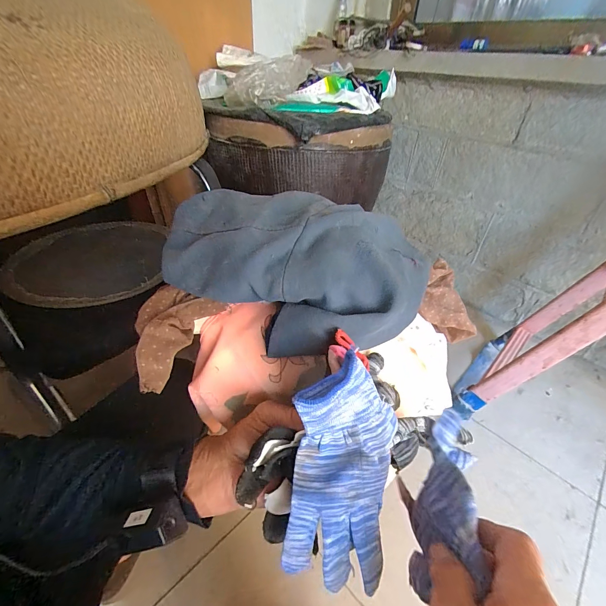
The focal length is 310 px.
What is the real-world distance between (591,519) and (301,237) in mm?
1052

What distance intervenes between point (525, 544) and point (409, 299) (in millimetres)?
208

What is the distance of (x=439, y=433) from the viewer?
0.920ft

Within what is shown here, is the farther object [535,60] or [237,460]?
[535,60]

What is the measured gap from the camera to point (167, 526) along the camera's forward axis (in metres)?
0.258

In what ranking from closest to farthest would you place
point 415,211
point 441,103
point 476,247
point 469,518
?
1. point 469,518
2. point 441,103
3. point 476,247
4. point 415,211

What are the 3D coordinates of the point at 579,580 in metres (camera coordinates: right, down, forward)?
(0.614, 0.615, 0.693)

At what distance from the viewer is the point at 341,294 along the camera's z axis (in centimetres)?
31.0

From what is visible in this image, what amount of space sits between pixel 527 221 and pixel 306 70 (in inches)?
39.11

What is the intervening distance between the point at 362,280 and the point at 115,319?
0.607 metres

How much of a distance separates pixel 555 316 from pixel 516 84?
0.810 metres

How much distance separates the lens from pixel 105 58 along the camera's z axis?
0.519 meters

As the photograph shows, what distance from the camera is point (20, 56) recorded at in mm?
430

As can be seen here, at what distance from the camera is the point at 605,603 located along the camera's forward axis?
0.665 metres

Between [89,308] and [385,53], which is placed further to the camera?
[385,53]

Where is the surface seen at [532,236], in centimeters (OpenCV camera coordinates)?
(89.8, -26.2, 122.1)

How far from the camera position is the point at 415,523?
286mm

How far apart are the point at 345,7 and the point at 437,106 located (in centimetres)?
71.0

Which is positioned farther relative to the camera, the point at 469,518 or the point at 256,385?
the point at 256,385

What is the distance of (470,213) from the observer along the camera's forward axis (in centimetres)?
137.7

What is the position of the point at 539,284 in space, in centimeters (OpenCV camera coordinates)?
(96.0, -7.6, 126.7)

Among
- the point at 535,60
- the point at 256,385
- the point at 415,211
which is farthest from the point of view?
the point at 415,211

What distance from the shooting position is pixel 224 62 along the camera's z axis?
1.263 metres
